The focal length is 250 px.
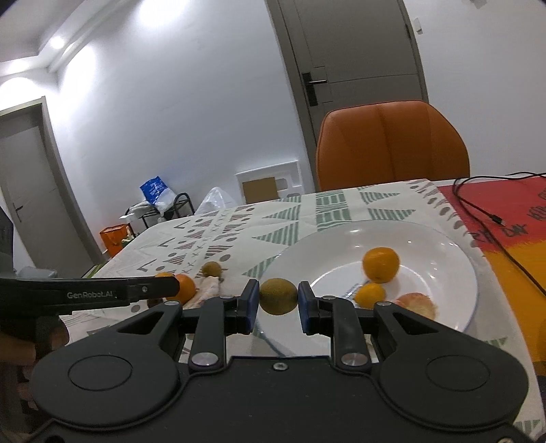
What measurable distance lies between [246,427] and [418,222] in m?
0.356

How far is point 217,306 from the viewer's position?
0.285ft

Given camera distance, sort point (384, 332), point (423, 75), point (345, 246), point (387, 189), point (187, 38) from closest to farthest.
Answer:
point (384, 332) → point (345, 246) → point (387, 189) → point (423, 75) → point (187, 38)

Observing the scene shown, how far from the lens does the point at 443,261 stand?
0.701 feet

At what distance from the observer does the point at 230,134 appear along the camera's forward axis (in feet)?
5.598

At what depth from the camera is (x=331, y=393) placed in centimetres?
4.5

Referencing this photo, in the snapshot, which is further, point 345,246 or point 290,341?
point 345,246

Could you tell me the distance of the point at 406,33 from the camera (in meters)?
1.150

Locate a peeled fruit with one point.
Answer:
(416, 305)

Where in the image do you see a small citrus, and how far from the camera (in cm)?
(370,294), 21.4 cm

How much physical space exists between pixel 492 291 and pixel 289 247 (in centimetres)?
22.6

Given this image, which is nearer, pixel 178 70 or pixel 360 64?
pixel 360 64

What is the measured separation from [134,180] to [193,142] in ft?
2.398

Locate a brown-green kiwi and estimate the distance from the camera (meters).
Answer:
(278, 296), 0.126 meters

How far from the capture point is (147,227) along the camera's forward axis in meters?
2.154

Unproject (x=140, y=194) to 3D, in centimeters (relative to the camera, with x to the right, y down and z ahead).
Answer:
(-127.5, -28.1, 205.3)

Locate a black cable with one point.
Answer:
[484, 211]

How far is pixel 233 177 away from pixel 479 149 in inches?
63.17

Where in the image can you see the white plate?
[443, 245]

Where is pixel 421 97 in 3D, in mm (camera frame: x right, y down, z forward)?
(926, -840, 1335)

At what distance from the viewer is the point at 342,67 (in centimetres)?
136.4

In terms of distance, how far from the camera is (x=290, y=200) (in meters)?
0.531
